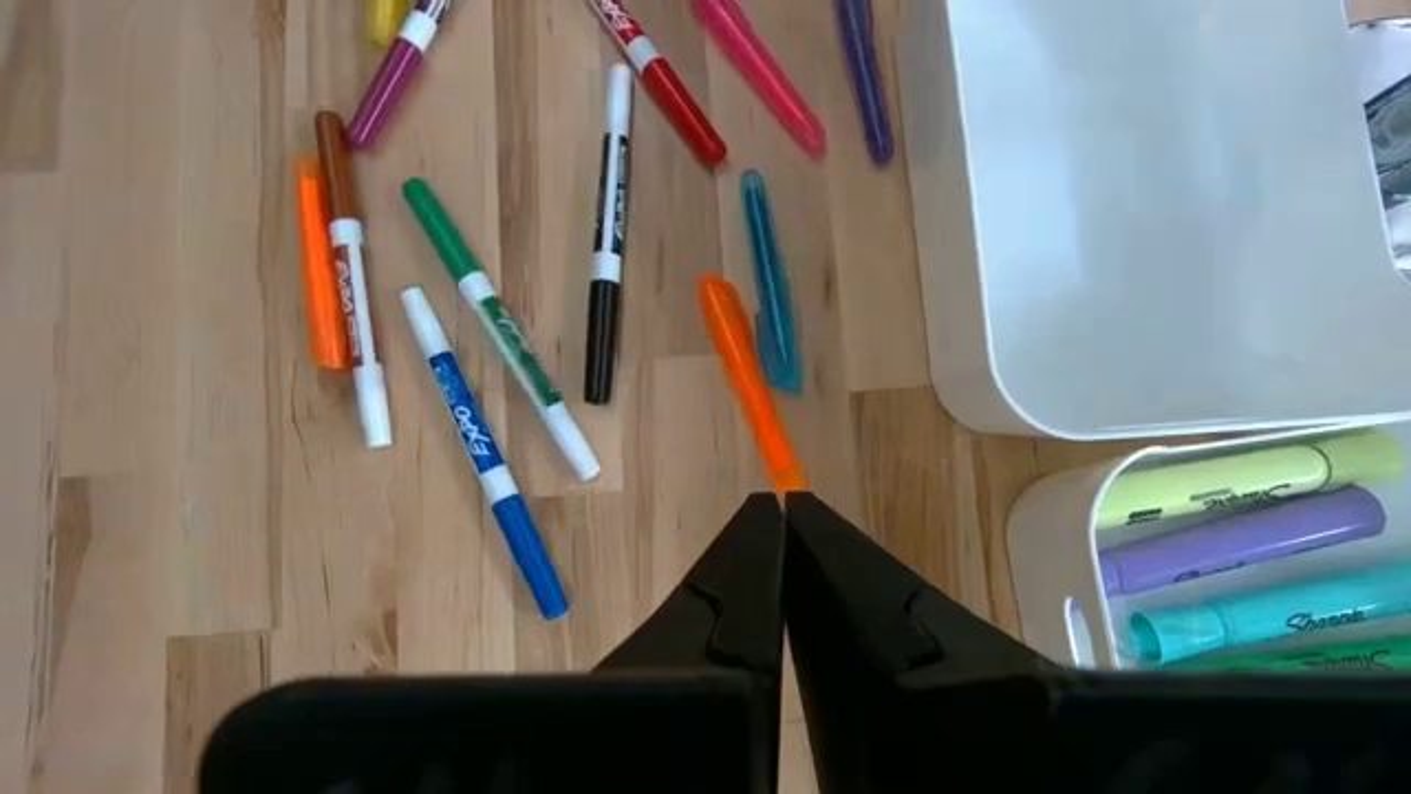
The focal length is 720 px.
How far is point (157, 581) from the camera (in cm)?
26.9
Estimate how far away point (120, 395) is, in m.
0.279
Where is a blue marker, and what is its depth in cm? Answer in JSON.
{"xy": [497, 481], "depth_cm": 26.1}
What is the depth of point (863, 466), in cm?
26.9
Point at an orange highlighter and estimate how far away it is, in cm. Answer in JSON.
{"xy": [722, 307], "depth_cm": 27.1}
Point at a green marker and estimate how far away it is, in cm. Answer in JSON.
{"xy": [464, 265], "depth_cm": 27.4}
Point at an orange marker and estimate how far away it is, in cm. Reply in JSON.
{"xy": [320, 279], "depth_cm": 27.4}
